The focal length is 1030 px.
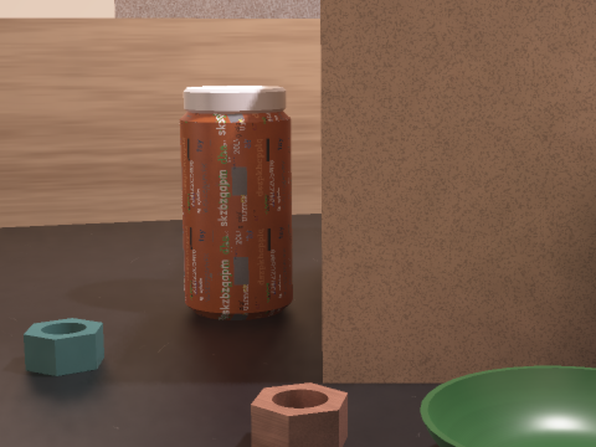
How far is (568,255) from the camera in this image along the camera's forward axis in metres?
0.519

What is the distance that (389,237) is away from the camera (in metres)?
0.521

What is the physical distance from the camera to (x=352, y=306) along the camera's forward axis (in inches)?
20.76

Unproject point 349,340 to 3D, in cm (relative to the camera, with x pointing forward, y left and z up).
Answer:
(53.0, -2.7, -6.1)

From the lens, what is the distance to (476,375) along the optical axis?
45.4 cm

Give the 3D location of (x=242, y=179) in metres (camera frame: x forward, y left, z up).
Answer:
(0.641, 0.034, 0.027)

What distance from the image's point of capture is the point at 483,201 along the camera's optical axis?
516mm

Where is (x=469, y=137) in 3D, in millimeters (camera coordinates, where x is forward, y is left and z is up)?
(511, -86, 43)

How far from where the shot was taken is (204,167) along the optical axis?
644 mm

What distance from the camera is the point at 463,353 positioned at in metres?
0.530

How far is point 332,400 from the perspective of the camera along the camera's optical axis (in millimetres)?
448

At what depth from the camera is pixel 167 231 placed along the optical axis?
0.987 m
